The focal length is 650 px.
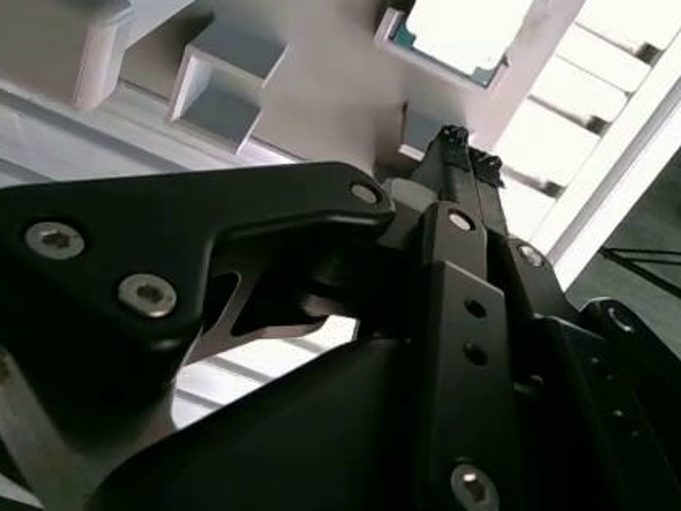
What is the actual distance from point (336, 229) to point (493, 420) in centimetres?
4.3

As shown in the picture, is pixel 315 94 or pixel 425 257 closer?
pixel 425 257

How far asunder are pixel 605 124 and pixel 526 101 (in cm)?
4.1

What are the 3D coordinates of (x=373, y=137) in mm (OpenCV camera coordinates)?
(16, -57, 308)

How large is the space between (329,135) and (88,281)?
0.246 meters

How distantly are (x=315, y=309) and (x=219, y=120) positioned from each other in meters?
0.193

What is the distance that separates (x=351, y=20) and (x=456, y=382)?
23.2 cm

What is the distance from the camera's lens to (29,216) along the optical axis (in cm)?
7.9

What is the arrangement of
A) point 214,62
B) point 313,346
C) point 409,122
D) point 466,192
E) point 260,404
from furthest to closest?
point 313,346 > point 409,122 > point 214,62 > point 466,192 > point 260,404

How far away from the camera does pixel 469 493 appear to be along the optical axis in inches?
2.51

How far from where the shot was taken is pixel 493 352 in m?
0.086

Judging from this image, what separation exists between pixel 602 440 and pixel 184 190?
0.065m

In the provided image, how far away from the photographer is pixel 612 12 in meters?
0.264

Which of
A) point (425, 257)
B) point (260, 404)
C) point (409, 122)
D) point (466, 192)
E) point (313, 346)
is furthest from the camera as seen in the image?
point (313, 346)

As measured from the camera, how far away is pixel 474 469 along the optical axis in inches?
2.61

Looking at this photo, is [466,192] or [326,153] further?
[326,153]

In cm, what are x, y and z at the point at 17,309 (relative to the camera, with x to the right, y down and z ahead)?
(-3.5, 0.6, 7.4)

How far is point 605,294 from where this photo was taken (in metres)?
1.384

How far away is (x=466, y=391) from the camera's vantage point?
0.076m

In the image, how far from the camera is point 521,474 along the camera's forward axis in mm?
69

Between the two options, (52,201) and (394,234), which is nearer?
(52,201)

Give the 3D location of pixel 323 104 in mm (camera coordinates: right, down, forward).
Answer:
(-8, -71, 302)

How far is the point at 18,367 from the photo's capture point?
0.250 feet
